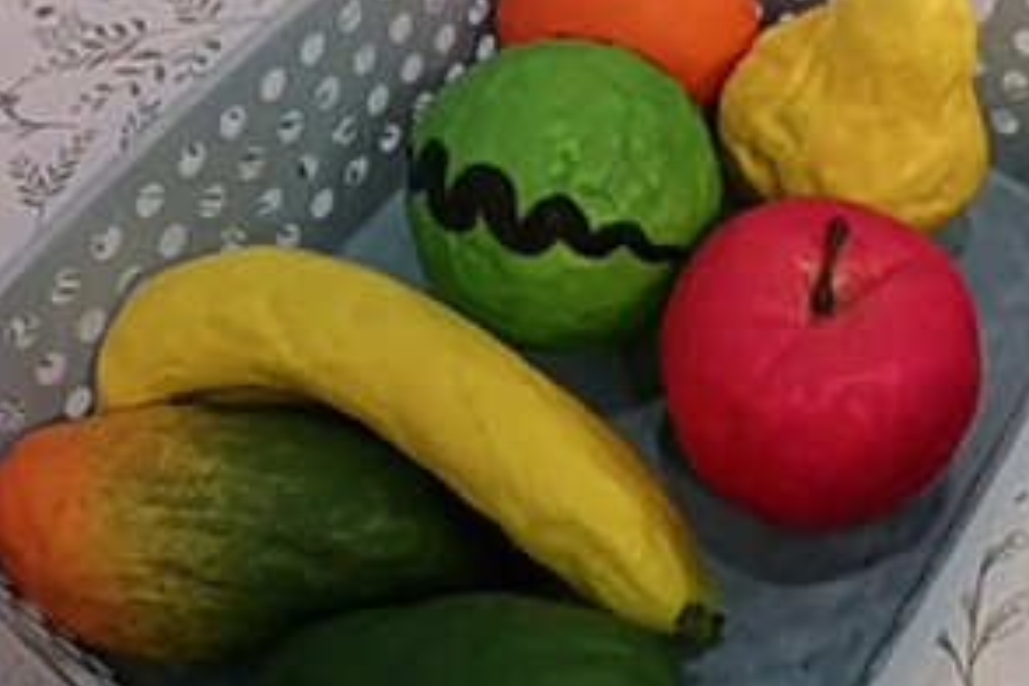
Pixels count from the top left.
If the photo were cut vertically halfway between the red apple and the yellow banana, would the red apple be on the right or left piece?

right

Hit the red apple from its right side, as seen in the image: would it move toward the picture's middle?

yes

